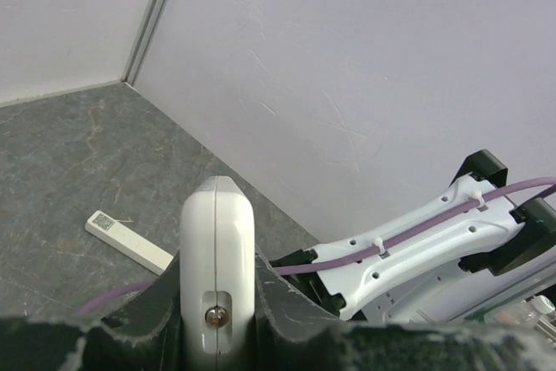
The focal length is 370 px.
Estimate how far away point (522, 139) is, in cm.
66.0
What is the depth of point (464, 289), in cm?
78.8
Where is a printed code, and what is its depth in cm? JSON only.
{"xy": [104, 221], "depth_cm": 58.4}
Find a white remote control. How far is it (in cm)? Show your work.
Position in the image: (217, 228)
Opposite edges: (180, 291), (254, 290)
Size in pixels = √((254 - 180)² + (291 - 290)²) = 74 px
Real size ≈ 1.7 cm
Depth = focal length × real size / size in pixels = 370 × 1.7 / 74 = 8.5 cm
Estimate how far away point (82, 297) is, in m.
0.50
